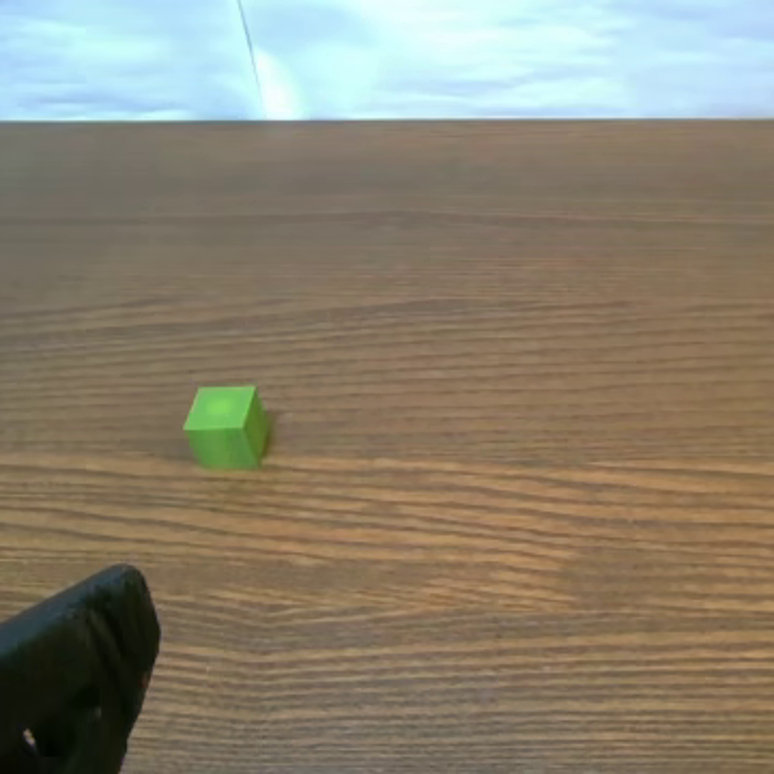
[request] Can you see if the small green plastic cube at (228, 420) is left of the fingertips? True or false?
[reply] true
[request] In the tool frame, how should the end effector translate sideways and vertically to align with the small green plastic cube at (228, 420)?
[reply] left by 4.8 in, down by 3.3 in
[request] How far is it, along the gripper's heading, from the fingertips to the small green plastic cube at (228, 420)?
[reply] about 7.6 in
